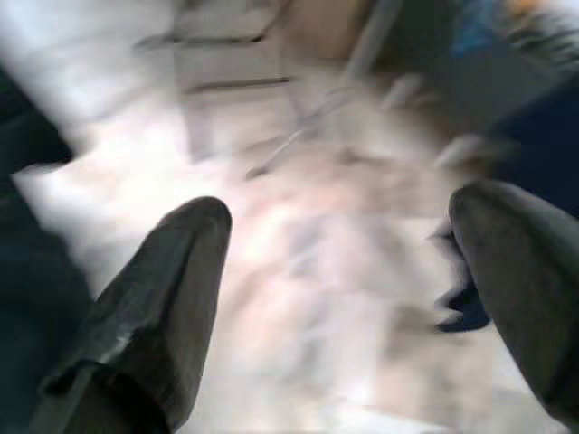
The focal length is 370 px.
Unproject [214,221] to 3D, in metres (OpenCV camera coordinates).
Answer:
(-0.017, 0.002, 0.082)

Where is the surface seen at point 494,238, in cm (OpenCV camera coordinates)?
(4.5, 0.6, 8.1)

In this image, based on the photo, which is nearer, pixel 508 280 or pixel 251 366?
pixel 508 280

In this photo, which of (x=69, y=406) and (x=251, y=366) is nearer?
(x=69, y=406)

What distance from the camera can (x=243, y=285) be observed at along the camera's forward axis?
3.033ft

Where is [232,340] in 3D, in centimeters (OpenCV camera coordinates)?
(-13.6, 30.1, 85.4)

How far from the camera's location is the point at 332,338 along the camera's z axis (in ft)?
2.990

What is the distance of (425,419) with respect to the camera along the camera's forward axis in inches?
33.95

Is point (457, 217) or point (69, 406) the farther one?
point (457, 217)

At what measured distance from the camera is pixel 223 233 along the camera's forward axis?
9.0cm

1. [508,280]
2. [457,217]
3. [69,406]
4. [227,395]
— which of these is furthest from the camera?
[227,395]

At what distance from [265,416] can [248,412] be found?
0.039m

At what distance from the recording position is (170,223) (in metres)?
0.075

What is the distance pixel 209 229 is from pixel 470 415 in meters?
1.060

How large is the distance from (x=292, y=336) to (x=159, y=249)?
87.4 centimetres

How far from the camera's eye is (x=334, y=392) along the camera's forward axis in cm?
84.9

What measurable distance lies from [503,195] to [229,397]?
84.9cm

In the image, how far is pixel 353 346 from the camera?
91.4cm

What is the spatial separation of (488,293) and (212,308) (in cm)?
6.5

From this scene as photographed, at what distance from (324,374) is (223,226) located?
867mm

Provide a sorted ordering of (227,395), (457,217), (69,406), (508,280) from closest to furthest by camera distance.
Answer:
(69,406) → (508,280) → (457,217) → (227,395)

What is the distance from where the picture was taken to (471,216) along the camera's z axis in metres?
0.091

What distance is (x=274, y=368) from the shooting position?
2.775ft
